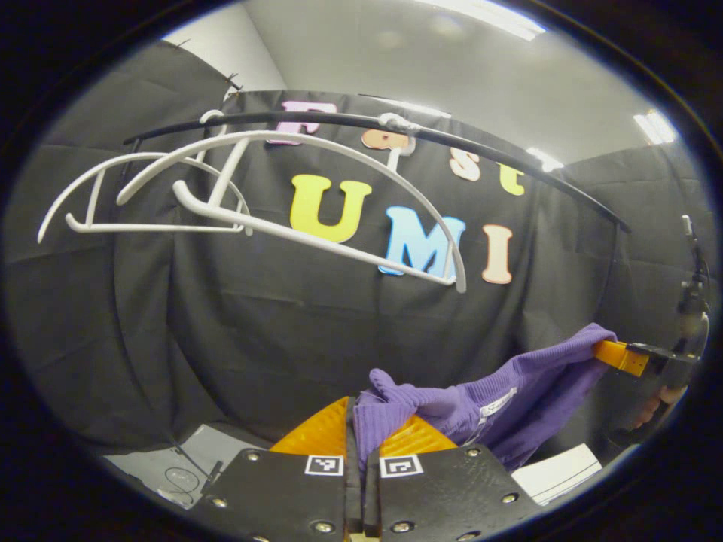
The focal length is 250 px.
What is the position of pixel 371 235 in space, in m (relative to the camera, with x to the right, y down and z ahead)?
(0.039, -0.152, 0.909)

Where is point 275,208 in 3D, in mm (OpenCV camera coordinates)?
(-344, -288, 892)

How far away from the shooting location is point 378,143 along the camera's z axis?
0.927 metres

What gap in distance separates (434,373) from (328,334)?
1.635ft

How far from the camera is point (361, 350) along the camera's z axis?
89.3 cm

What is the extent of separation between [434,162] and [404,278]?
22.97 inches

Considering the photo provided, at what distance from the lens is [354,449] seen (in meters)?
0.070

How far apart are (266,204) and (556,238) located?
1.305 metres

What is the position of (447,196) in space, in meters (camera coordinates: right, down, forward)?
(0.353, -0.343, 0.895)

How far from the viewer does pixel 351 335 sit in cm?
89.2

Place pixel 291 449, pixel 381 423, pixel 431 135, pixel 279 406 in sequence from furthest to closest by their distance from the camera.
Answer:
pixel 279 406 → pixel 431 135 → pixel 381 423 → pixel 291 449

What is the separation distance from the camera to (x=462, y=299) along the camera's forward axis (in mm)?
914

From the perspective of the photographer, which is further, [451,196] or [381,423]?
[451,196]

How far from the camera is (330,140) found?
90.9 centimetres

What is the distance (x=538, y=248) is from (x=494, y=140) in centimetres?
68.8

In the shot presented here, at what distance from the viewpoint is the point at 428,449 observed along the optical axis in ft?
0.224

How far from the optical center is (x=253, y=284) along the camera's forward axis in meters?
0.881

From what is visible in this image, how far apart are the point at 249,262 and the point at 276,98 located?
0.962m

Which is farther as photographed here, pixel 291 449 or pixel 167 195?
pixel 167 195

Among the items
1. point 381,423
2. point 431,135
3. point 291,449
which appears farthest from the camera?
point 431,135

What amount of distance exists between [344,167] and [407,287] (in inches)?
23.99

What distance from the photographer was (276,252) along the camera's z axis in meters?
0.886

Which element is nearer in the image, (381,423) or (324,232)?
(381,423)
